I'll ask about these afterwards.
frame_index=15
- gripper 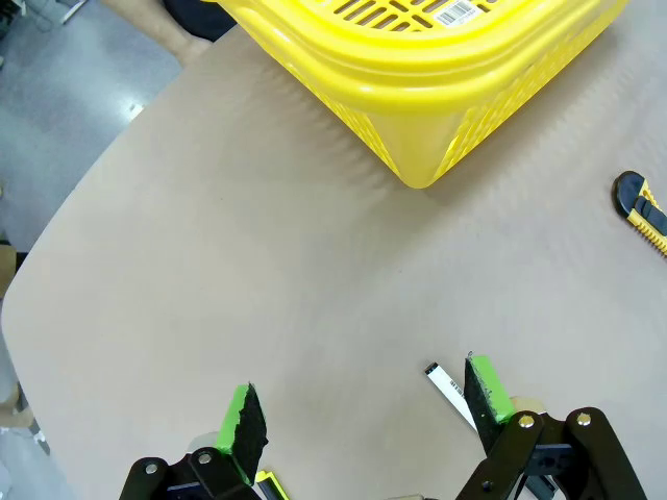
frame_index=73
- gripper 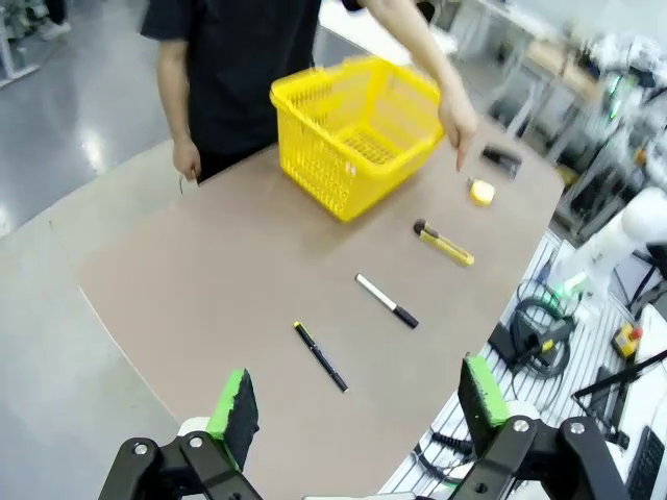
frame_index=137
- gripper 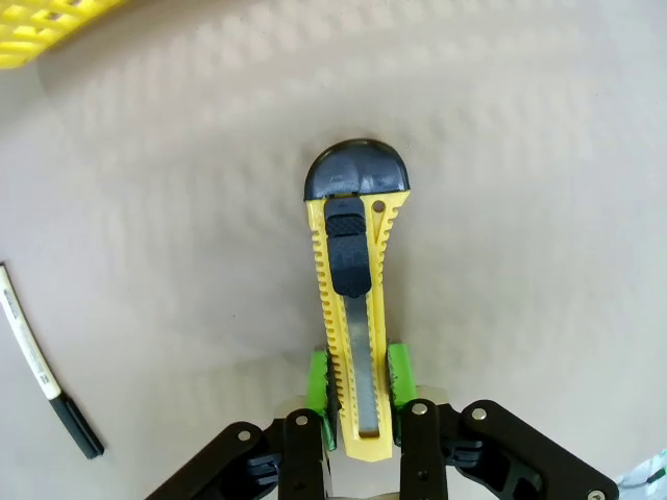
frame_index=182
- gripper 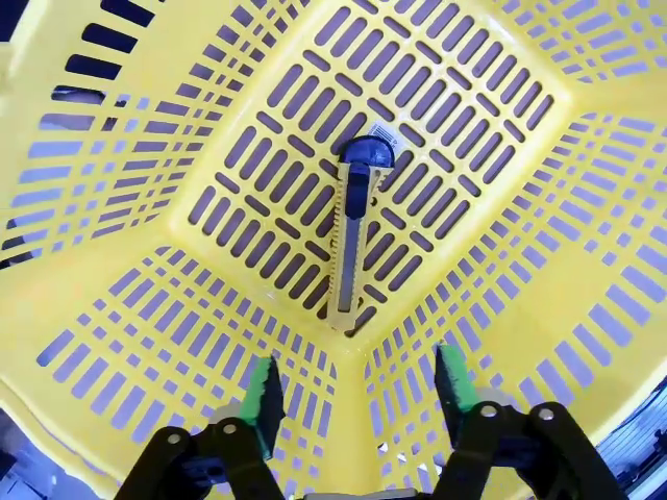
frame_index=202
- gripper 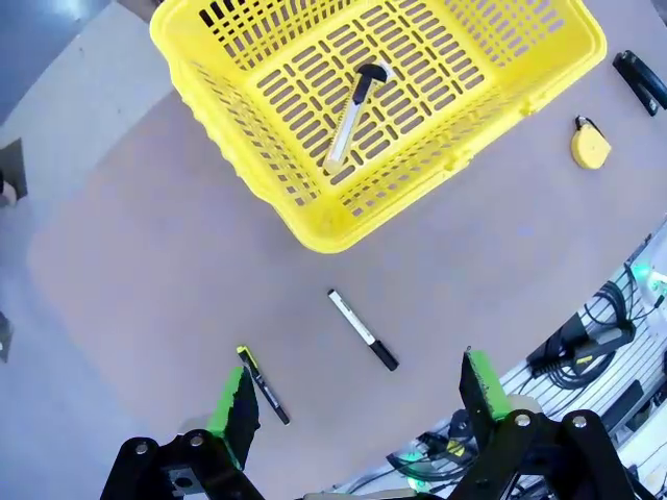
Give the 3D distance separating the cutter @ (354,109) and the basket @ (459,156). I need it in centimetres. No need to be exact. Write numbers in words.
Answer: twenty centimetres
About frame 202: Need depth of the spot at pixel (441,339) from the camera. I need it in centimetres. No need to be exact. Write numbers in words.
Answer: forty-nine centimetres
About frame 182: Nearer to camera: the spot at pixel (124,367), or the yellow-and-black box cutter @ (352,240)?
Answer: the spot at pixel (124,367)
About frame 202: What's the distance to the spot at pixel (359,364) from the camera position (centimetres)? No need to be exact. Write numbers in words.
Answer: forty-nine centimetres
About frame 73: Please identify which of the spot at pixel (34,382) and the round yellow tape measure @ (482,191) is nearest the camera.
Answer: the round yellow tape measure @ (482,191)
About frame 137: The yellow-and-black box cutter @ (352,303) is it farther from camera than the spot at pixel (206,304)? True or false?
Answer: false
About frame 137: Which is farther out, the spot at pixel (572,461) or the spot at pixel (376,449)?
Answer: the spot at pixel (376,449)
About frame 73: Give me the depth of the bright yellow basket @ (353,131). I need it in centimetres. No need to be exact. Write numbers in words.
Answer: eighty-seven centimetres
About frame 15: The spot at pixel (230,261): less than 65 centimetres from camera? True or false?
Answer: true
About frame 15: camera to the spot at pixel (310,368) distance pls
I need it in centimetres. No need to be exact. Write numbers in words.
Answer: twenty-four centimetres
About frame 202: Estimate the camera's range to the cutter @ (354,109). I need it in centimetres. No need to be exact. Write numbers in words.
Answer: forty-two centimetres
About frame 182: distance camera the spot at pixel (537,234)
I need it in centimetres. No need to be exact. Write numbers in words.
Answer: twenty centimetres
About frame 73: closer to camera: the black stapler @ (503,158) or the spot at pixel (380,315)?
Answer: the spot at pixel (380,315)
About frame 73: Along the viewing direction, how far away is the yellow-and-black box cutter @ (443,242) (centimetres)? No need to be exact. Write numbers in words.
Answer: seventy-four centimetres
